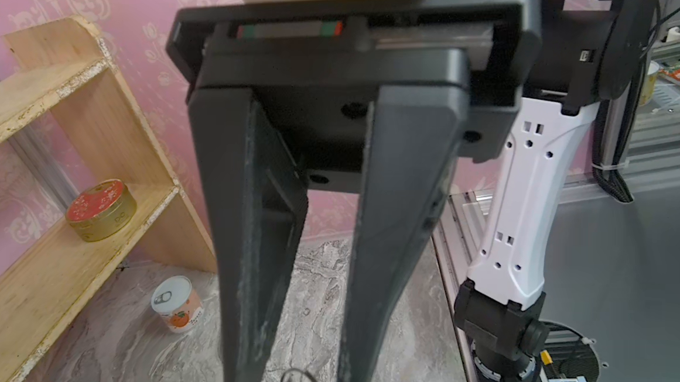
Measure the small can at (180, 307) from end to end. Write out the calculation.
Real size ≈ 9.2 cm
Edges: (161, 282), (194, 324)
Size in pixels = √((194 - 161)² + (324 - 282)²) = 53 px
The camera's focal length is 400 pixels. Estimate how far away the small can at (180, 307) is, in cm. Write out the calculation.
Depth = focal length × real size / size in pixels = 400 × 9.2 / 53 = 69.4 cm
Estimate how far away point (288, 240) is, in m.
0.135
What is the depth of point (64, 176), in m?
0.822
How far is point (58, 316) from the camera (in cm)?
50.5
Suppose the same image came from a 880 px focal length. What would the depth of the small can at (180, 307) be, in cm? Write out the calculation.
Depth = focal length × real size / size in pixels = 880 × 9.2 / 53 = 152.8 cm
